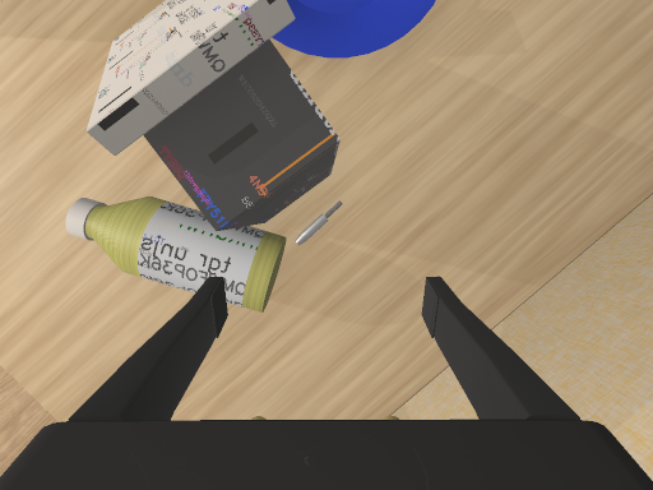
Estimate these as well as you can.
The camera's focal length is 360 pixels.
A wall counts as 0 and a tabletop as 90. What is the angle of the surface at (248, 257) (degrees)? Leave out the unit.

67

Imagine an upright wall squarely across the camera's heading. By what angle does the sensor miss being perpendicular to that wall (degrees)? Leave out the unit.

5

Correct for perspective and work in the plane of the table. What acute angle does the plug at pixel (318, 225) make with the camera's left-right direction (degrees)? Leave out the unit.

43

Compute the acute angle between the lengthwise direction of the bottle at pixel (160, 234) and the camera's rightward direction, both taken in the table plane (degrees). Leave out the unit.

17

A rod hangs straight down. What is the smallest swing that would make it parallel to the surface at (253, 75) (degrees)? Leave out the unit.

90

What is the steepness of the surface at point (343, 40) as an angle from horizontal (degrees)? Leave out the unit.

15

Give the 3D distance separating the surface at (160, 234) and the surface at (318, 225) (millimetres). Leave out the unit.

119

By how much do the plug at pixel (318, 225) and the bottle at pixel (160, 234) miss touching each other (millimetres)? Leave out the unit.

9

